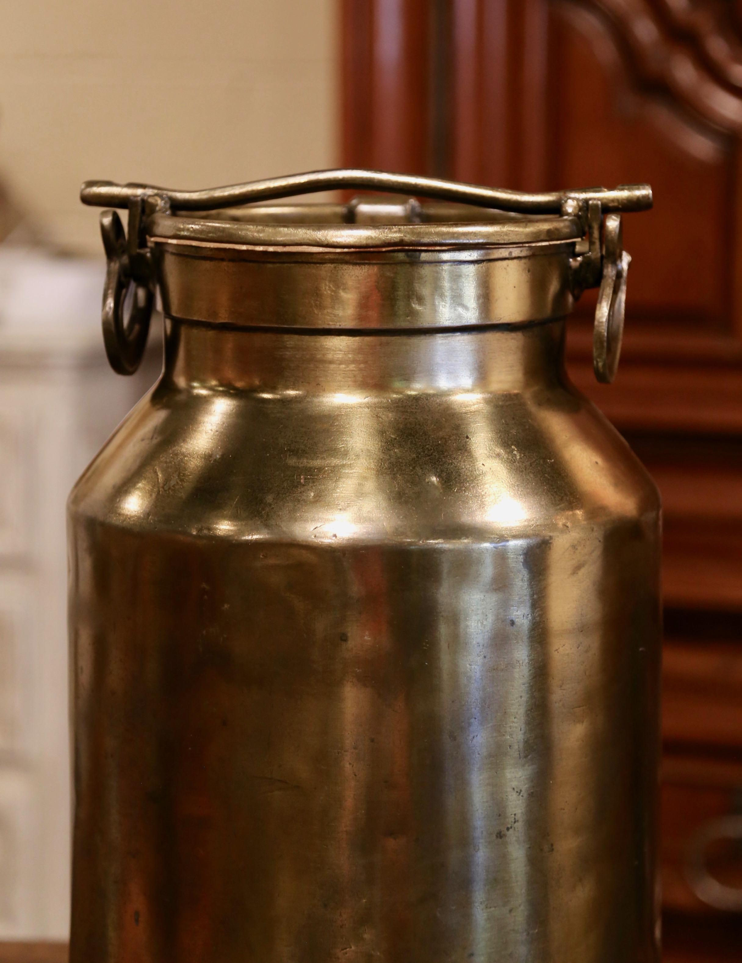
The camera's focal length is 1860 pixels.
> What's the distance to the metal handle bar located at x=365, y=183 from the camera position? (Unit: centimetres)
92.9 cm
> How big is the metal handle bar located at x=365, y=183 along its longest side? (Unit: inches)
11.3 in
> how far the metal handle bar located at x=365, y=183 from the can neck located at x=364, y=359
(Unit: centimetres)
9.1 cm
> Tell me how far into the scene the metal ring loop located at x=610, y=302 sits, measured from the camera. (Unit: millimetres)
945 mm
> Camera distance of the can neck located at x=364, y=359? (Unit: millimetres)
912 mm
